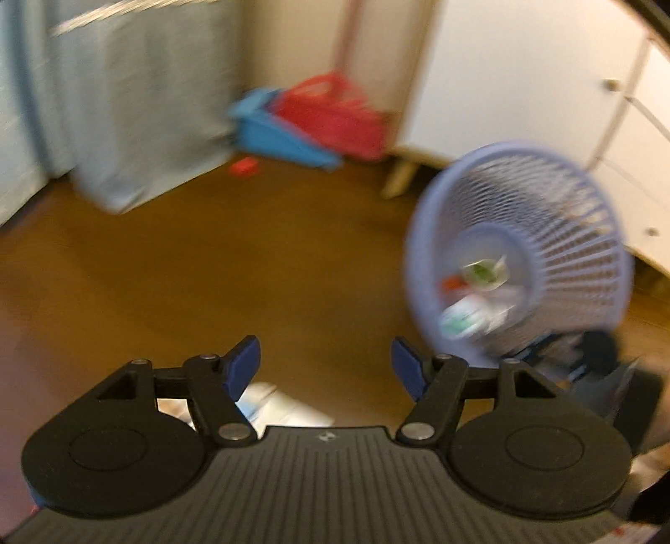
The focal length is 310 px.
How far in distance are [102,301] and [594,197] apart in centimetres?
63.3

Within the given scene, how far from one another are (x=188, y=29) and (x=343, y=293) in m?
0.512

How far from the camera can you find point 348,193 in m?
0.599

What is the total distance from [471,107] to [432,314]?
36.9cm

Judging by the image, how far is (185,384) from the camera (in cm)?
8.6

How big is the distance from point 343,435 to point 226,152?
2.140ft

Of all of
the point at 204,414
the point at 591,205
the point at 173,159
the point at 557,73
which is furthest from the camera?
the point at 173,159

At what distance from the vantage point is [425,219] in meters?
0.266

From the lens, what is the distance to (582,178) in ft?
0.734

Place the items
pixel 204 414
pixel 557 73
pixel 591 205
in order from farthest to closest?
pixel 557 73, pixel 591 205, pixel 204 414

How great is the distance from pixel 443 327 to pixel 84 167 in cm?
61.5

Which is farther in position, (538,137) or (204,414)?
(538,137)

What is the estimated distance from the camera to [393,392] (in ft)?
1.172

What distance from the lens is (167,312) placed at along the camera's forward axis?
382 mm

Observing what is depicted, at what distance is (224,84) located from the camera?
0.496m

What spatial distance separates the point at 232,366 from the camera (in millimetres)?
101

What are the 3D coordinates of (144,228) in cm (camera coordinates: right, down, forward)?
(-32.5, -7.4, 47.2)

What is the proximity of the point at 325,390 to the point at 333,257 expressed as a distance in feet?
0.696

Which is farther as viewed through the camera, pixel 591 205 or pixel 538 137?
pixel 538 137

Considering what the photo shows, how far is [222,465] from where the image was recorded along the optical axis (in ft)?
0.162

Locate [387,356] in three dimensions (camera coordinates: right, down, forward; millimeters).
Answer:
(74, 110, 389)

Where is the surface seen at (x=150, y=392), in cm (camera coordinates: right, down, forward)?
(-4.9, 3.3, 7.1)

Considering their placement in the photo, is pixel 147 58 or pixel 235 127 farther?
pixel 235 127
